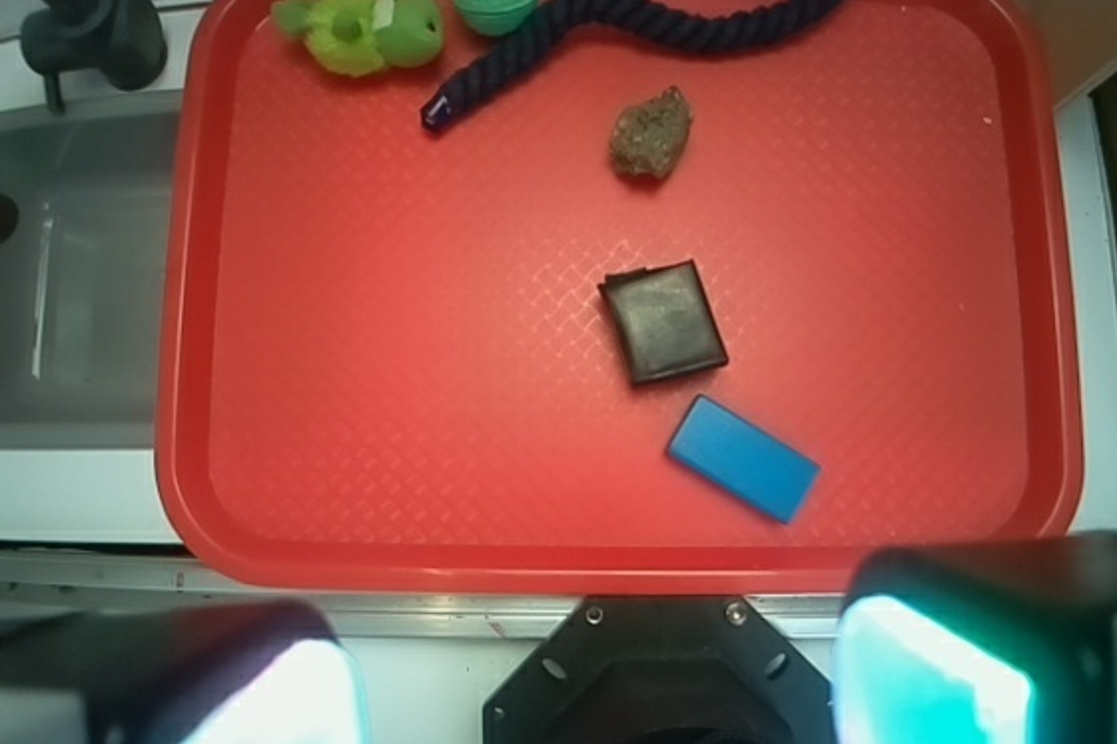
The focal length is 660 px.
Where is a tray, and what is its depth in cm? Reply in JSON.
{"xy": [340, 381], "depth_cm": 29.0}
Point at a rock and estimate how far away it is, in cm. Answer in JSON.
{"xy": [655, 134], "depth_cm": 28.4}
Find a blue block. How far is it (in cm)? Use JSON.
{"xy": [741, 455], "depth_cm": 28.2}
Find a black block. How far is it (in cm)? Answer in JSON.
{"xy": [663, 322], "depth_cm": 27.8}
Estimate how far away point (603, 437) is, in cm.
28.9
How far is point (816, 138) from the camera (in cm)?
30.3
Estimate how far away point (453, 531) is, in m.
0.28
